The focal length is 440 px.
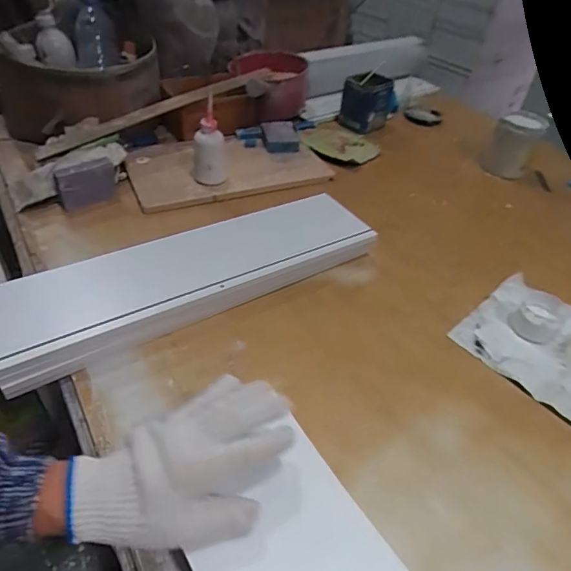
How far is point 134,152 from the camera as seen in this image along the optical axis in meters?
0.931

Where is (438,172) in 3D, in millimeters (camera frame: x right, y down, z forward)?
(335, -247, 968)

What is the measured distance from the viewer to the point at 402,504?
44.3 centimetres

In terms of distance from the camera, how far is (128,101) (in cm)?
92.0

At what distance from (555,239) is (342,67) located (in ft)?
2.131

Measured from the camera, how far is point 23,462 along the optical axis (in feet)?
1.034

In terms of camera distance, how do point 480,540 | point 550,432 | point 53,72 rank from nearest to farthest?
point 480,540 < point 550,432 < point 53,72

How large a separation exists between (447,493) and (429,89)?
115.1 centimetres

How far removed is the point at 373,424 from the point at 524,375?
226 mm

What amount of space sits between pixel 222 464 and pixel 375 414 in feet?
0.798

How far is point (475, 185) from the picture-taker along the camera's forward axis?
93.4 cm

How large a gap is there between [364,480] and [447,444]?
0.347ft

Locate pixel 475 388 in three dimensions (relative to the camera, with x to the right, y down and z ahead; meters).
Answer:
(0.238, 0.129, 0.552)

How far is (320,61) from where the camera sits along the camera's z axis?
1.047 m

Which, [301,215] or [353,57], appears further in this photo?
[353,57]

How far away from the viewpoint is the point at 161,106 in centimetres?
90.7

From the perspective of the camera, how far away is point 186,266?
70.8 centimetres

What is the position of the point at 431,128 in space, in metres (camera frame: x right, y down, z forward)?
(0.372, -0.401, 1.130)

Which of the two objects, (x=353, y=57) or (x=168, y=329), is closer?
(x=168, y=329)

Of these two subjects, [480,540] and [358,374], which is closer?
[480,540]

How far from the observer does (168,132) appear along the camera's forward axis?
37.81 inches

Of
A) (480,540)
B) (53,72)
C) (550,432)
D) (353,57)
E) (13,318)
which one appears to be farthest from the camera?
(353,57)

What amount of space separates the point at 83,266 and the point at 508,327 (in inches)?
24.32
